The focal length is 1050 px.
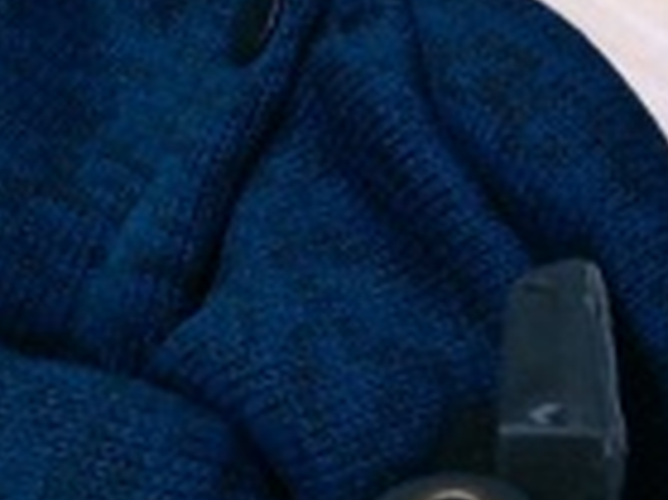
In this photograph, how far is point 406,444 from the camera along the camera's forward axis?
9.7 centimetres

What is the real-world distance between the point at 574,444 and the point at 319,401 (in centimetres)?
3.4

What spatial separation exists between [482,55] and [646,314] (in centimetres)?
3.5

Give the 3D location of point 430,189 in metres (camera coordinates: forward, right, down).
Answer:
(0.110, 0.010, -0.006)

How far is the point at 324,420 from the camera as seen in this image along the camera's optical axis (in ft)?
0.323

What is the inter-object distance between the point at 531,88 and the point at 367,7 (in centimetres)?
2.9

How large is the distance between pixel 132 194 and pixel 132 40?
0.97 inches

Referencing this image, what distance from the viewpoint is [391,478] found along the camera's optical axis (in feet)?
0.315

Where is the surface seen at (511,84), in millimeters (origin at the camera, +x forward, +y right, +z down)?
(110, 19, -18)

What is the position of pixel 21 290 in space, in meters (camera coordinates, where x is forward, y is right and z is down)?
(0.128, -0.034, 0.005)

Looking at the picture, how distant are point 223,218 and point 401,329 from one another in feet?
0.095

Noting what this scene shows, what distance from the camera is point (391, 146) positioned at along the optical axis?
114mm

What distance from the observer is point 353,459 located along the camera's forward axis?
9.7 cm

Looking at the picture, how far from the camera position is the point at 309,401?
100mm

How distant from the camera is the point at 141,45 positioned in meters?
0.142

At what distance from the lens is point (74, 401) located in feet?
0.341

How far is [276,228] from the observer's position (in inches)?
4.62

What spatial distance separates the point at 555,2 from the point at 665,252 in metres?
0.221
